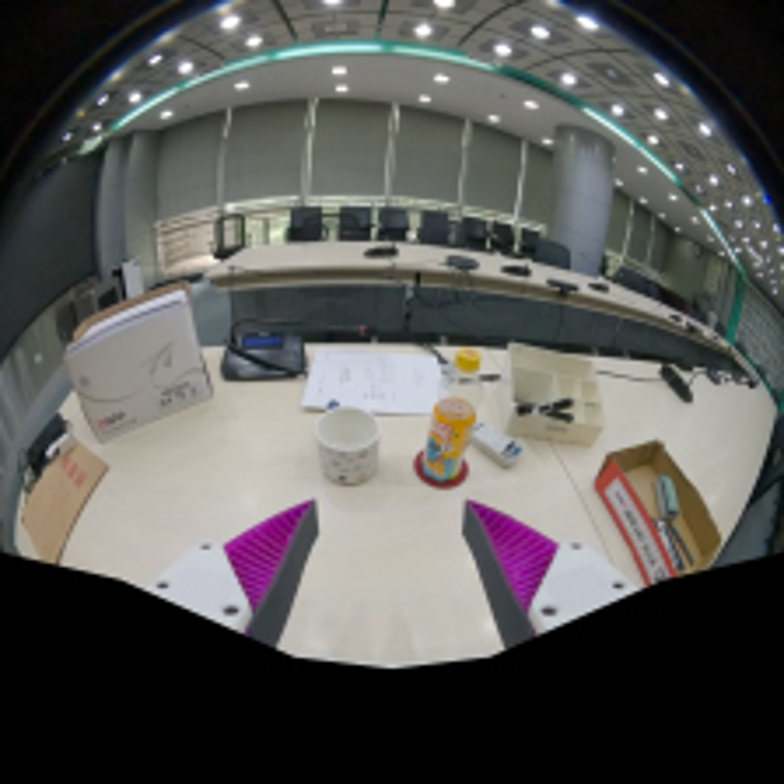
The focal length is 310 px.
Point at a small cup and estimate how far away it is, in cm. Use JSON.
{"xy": [348, 435], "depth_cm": 50.0}
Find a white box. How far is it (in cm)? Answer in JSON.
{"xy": [134, 362], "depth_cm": 41.8}
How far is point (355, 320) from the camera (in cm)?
211.0
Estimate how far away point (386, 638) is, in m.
0.262
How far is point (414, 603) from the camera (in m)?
0.304
